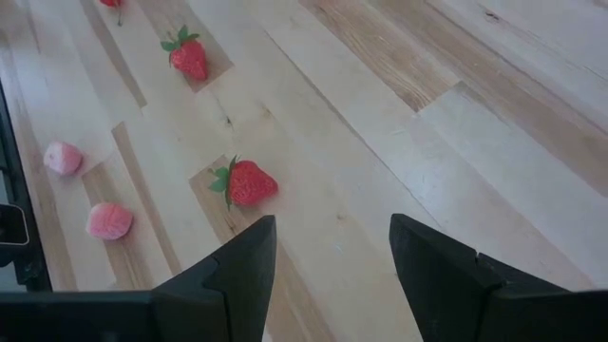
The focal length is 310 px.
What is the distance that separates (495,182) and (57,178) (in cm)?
37.4

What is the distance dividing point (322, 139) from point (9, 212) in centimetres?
27.2

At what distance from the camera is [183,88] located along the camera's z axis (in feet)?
0.965

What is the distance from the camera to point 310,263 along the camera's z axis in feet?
0.700

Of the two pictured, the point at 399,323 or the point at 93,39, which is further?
the point at 93,39

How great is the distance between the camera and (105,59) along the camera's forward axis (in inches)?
13.16

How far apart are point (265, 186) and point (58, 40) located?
0.345m

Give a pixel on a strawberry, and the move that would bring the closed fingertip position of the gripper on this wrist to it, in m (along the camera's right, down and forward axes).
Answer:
(248, 182), offset (-0.052, -0.012, 0.110)

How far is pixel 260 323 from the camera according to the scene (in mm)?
83

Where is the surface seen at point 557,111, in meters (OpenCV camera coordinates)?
(0.172, -0.043, 0.210)

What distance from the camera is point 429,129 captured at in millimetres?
226

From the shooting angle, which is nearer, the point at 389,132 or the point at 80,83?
the point at 389,132

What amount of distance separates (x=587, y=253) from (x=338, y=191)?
0.500 ft

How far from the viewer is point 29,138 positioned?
0.320 m

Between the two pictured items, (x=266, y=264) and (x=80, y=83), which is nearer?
(x=266, y=264)

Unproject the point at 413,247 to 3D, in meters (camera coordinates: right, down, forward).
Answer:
(0.030, 0.021, 0.087)

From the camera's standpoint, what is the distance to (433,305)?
0.077 metres

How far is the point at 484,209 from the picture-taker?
200 mm
